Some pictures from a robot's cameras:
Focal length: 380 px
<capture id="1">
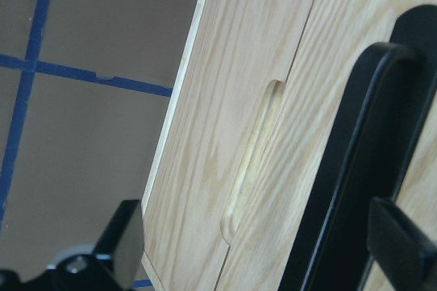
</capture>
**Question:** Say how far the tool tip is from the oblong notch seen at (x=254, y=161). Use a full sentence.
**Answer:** The separation between the fingertips and the oblong notch seen at (x=254, y=161) measures 9.4 centimetres.

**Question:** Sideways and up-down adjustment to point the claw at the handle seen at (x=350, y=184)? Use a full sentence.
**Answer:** For a straight-on approach to the handle seen at (x=350, y=184), shift the end effector 3.8 centimetres right and 1.4 centimetres up.

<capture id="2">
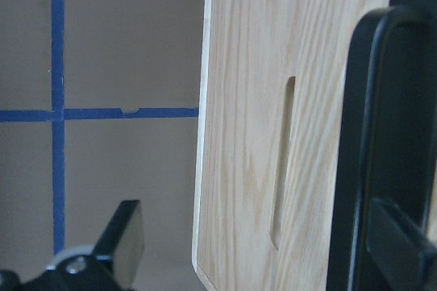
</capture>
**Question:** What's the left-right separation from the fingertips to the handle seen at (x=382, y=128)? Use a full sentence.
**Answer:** To line the gripper up with the handle seen at (x=382, y=128), it needs to move 4.6 centimetres right.

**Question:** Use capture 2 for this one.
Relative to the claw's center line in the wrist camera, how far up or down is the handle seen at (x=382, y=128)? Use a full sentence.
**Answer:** In the wrist view, the vertical jog that puts the tool tip in line with the handle seen at (x=382, y=128) is 3.8 centimetres up.

